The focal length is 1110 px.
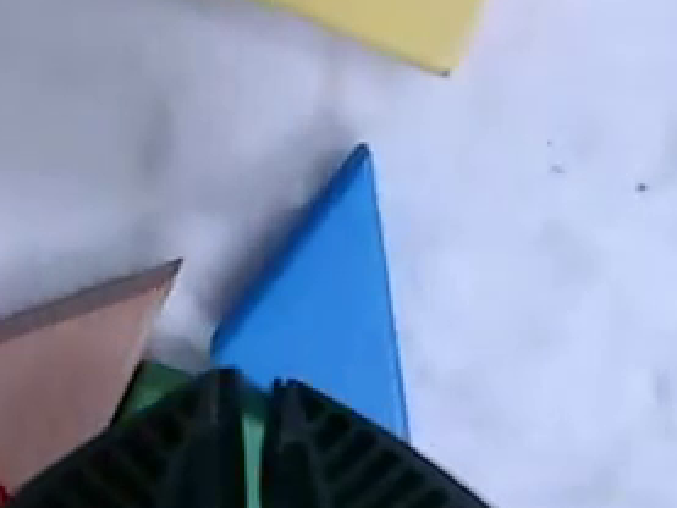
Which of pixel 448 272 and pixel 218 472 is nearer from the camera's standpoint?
pixel 218 472

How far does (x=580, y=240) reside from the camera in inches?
6.05

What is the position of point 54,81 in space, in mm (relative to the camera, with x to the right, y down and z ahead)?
(-37, -23, 143)

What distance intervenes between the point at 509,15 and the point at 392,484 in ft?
0.214

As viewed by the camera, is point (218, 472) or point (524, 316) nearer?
point (218, 472)

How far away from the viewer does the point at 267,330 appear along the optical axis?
150 mm

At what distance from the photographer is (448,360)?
15.8 cm

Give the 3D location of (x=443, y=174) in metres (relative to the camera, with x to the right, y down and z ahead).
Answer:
(0.014, -0.011, 0.150)

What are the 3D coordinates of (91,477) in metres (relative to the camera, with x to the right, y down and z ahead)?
(-0.025, 0.022, 0.110)

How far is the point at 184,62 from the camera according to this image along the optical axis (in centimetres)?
14.4

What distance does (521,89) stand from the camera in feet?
0.482

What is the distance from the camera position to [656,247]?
15.4 cm

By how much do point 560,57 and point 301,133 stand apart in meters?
0.035

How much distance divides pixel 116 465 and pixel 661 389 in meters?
0.083

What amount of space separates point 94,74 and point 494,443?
3.03 inches

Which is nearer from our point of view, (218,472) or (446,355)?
(218,472)

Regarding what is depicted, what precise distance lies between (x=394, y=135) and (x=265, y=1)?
26mm

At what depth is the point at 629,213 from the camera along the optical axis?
0.501 feet

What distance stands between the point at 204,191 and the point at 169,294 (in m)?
0.016

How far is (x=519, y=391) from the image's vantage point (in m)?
0.160

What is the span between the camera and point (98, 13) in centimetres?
14.1
